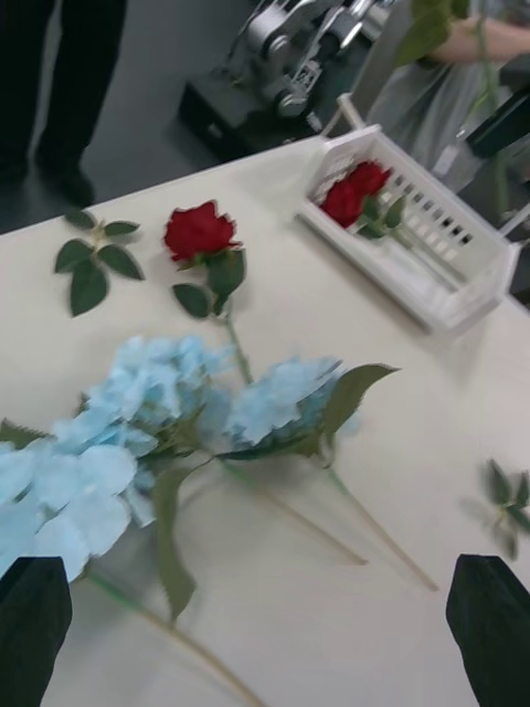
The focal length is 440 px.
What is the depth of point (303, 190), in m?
0.702
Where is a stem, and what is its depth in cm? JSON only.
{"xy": [173, 632], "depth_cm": 32.3}
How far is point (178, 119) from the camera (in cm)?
218.0
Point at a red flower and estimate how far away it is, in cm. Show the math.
Position in the image: (187, 234)
Edge pixels: (163, 239), (231, 222)
Size in the image = sqrt((231 - 163)^2 + (239 - 222)^2) = 70 px
Actual size ≈ 8.4 cm
Distance = focal length * actual size / size in the image = 440 * 8.4 / 70 = 52.8 cm
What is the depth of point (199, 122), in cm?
213.0
